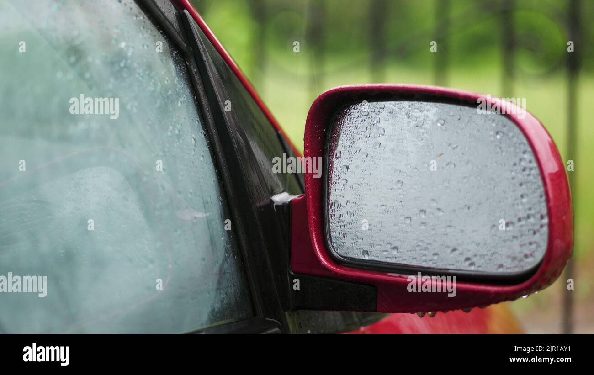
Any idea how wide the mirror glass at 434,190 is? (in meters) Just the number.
0.18
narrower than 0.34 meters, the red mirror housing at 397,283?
Yes.
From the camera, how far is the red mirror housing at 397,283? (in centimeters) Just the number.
67
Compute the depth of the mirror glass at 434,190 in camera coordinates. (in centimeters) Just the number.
66
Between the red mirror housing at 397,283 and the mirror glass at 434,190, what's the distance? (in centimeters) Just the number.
8
